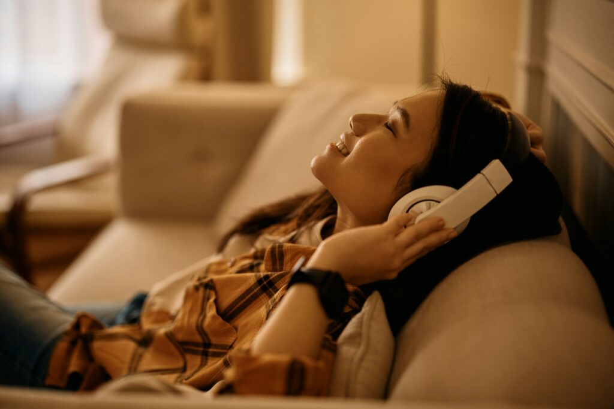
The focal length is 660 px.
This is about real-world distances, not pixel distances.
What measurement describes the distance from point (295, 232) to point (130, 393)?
21.8 inches

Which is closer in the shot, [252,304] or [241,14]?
[252,304]

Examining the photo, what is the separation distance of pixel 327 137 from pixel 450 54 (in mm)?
1602

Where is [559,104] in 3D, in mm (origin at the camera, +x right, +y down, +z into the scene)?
(563, -224, 1478)

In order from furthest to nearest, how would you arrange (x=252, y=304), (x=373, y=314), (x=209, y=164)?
(x=209, y=164) > (x=252, y=304) > (x=373, y=314)

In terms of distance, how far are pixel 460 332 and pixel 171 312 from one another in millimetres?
720

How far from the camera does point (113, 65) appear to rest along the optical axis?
2961mm

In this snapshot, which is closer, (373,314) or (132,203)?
(373,314)

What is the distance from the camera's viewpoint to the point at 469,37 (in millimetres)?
3109

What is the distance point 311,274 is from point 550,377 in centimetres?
29

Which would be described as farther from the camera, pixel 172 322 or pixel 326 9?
pixel 326 9

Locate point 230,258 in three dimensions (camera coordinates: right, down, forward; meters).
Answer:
(-0.14, 0.10, 1.25)

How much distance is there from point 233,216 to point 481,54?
183 cm

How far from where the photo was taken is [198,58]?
276cm

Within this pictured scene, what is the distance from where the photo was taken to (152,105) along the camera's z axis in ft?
6.65

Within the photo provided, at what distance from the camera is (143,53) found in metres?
2.89

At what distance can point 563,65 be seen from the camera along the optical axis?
1.34m

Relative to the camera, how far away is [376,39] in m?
3.32

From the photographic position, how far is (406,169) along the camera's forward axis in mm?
941

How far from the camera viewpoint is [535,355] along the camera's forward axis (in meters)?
0.59

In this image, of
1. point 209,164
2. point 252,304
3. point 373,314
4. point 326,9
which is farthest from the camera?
point 326,9

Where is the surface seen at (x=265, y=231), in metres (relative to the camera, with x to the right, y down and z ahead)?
(-0.08, 0.05, 1.26)

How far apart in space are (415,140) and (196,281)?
456 mm
